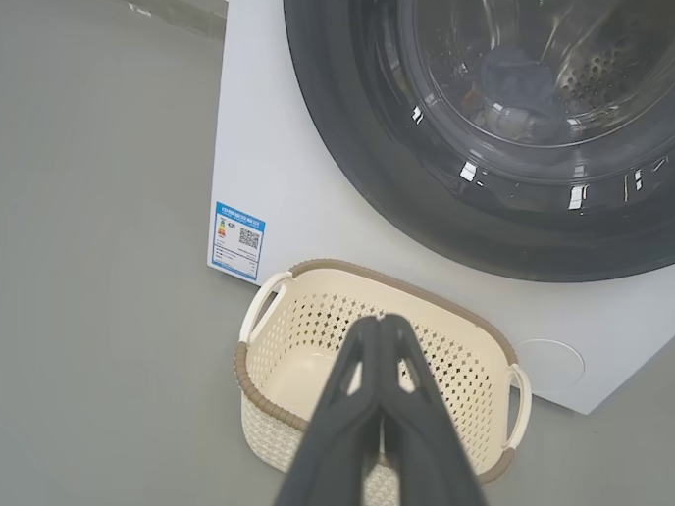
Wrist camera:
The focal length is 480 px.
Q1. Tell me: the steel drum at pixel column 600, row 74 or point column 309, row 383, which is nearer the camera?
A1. the steel drum at pixel column 600, row 74

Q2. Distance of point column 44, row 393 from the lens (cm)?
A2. ~51.2 cm

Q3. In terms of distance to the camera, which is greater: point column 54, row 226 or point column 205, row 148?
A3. point column 205, row 148

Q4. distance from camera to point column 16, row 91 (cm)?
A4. ~85.2 cm

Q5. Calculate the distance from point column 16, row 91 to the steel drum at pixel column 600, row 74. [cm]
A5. ~90.7 cm

